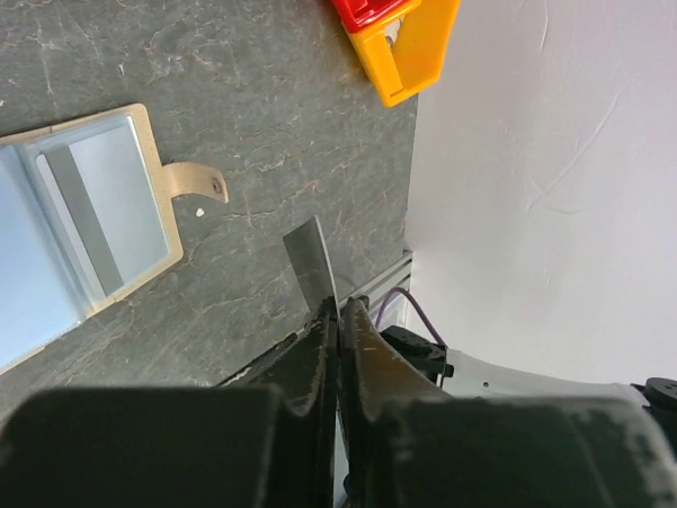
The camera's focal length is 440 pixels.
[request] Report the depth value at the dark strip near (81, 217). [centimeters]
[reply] 23.0
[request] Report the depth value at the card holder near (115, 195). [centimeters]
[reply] 24.7
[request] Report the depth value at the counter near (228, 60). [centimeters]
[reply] 31.2
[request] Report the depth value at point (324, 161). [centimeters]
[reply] 46.3
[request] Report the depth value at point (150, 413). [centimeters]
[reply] 3.2
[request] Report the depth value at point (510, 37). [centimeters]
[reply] 63.8
